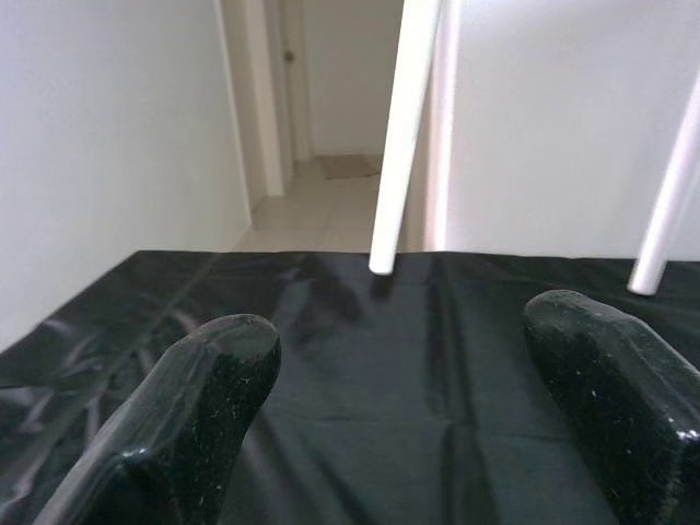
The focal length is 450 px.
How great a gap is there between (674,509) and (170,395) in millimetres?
72

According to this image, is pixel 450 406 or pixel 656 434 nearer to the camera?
pixel 656 434

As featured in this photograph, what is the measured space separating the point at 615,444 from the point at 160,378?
0.236 feet

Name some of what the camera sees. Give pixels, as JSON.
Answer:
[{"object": "black cloth", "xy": [361, 373]}]

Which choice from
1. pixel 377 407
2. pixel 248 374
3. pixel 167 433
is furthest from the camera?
pixel 377 407

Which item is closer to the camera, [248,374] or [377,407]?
[248,374]

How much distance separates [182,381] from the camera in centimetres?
6.7

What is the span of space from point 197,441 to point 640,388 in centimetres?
6.5

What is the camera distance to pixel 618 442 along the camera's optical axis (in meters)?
0.069

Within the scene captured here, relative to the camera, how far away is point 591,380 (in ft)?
0.249

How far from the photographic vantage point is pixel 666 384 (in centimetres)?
6.2

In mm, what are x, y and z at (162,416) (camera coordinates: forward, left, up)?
(61, 27, -21)

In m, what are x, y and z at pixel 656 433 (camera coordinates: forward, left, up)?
(0.060, -0.041, -0.024)

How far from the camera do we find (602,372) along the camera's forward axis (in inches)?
2.86

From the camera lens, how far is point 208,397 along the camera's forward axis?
6.8cm

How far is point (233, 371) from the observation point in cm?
7.7

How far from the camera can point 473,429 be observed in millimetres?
360
